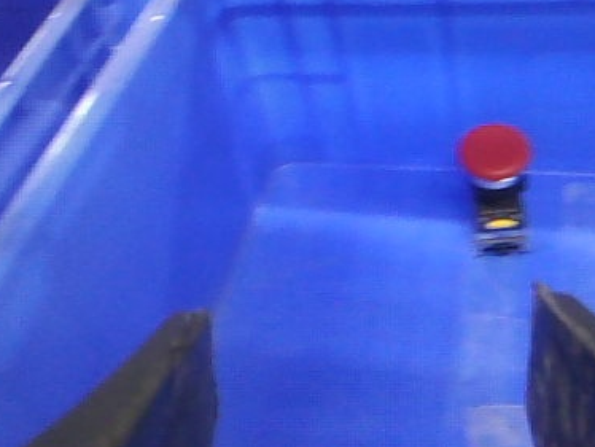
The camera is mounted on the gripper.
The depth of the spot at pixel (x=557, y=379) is 10.2 centimetres.
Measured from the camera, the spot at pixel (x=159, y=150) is 38.8 centimetres away.
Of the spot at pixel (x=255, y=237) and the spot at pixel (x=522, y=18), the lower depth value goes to the spot at pixel (x=522, y=18).
